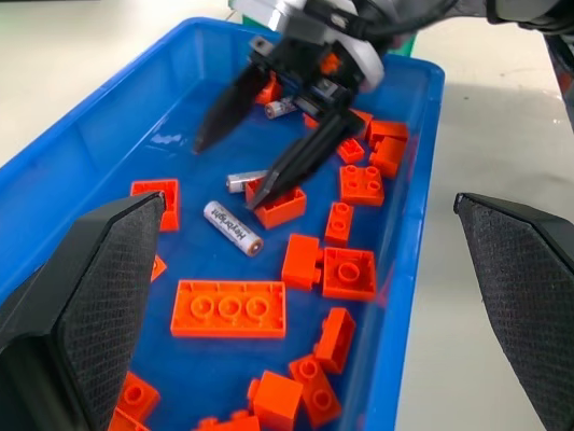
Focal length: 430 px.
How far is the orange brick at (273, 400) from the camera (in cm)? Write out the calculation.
Real size ≈ 2.3 cm
Opposite edges: (247, 394), (297, 407)
Size in the image = √((297 − 247)² + (407 − 394)²) = 52 px
Distance = focal length × real size / size in the image = 430 × 2.3 / 52 = 19.0 cm
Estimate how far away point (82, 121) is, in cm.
27.2
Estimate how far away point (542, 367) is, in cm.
7.0
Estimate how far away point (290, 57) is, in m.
0.254
